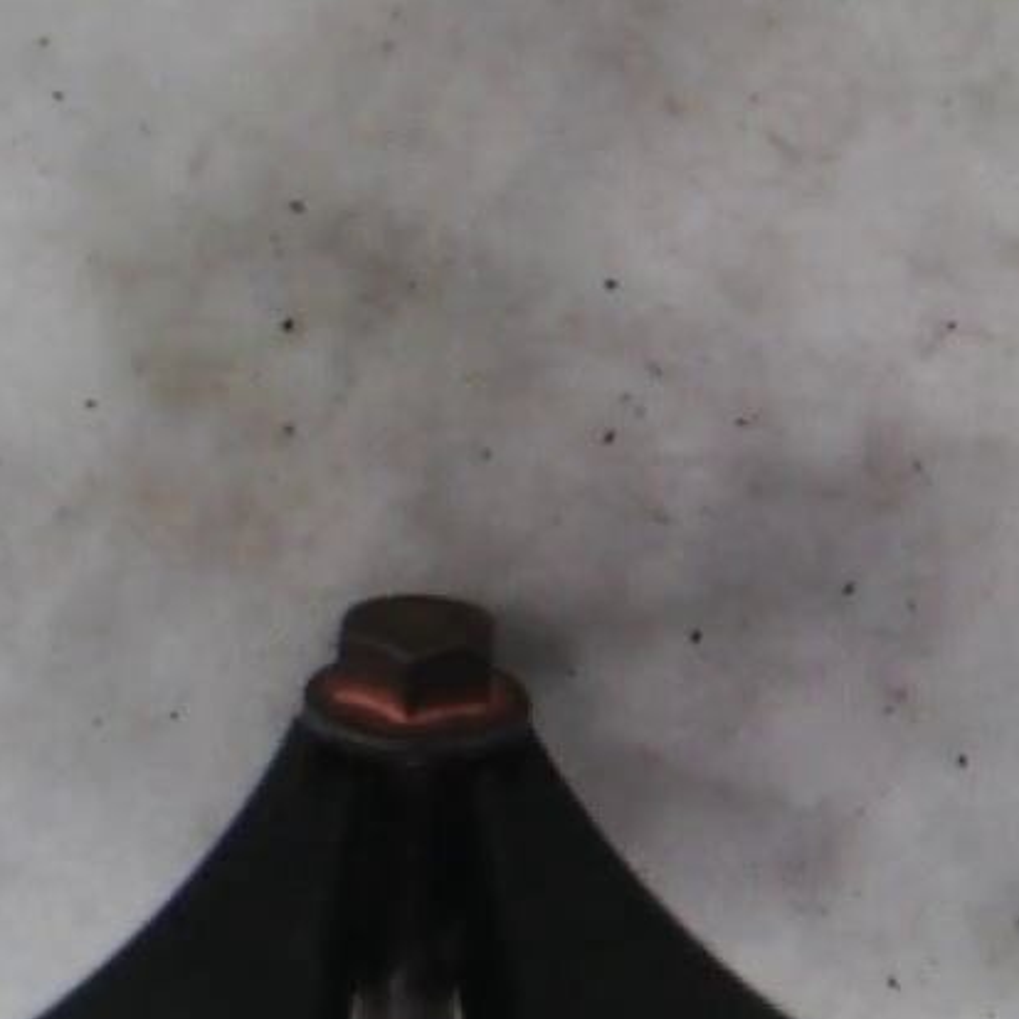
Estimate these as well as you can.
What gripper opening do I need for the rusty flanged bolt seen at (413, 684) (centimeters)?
1.7 centimeters
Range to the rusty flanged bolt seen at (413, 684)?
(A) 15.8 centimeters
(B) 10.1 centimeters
(B) 10.1 centimeters
